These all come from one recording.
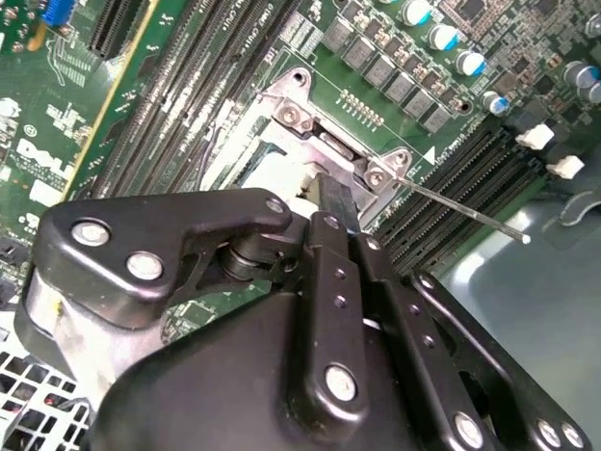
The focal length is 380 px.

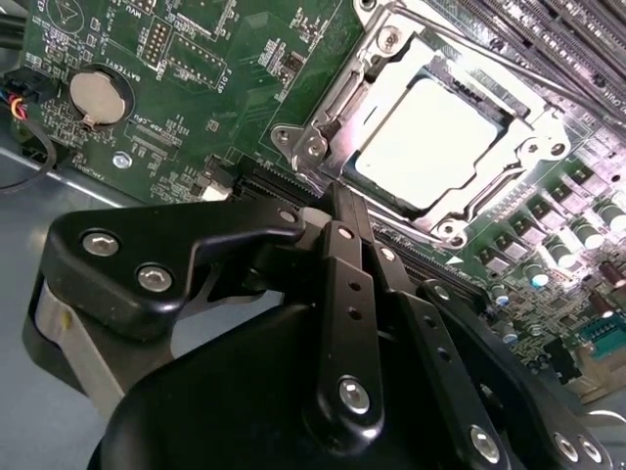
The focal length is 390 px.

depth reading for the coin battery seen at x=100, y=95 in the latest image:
142 millimeters.
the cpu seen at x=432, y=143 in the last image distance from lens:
145 millimeters.
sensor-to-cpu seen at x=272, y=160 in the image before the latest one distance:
162 millimeters.
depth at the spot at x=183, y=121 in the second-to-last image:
159 millimeters.
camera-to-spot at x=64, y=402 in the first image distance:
248 millimeters.
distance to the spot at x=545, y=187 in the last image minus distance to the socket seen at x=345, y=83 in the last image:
27 millimeters.
